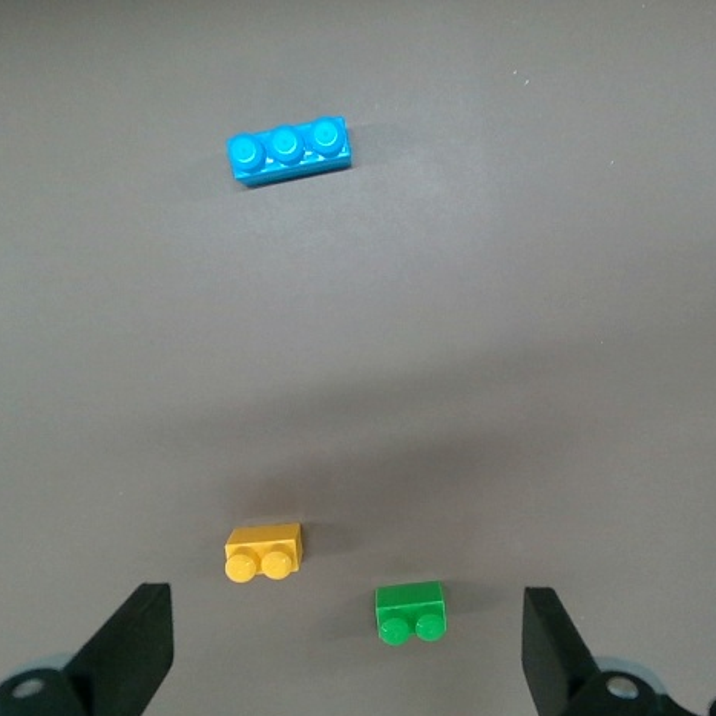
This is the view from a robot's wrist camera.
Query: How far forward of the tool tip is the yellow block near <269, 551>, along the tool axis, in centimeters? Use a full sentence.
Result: To be level with the yellow block near <269, 551>, the gripper must still advance 34.7 centimeters.
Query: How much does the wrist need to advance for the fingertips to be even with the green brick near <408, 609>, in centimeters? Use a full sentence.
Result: The remaining forward travel before the fingers are even with the green brick near <408, 609> is 36.3 centimeters.
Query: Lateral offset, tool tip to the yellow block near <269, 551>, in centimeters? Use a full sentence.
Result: I need to move sideways to line up with the yellow block near <269, 551>, and the move is 9.5 centimeters to the left.
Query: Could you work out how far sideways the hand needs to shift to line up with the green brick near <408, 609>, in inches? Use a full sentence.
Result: Lining my fingers up with the green brick near <408, 609> takes a sideways move of 1.1 inches to the right.
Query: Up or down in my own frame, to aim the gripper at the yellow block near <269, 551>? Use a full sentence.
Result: In the gripper's own frame, pointing straight at the yellow block near <269, 551> requires the gripper to move down.
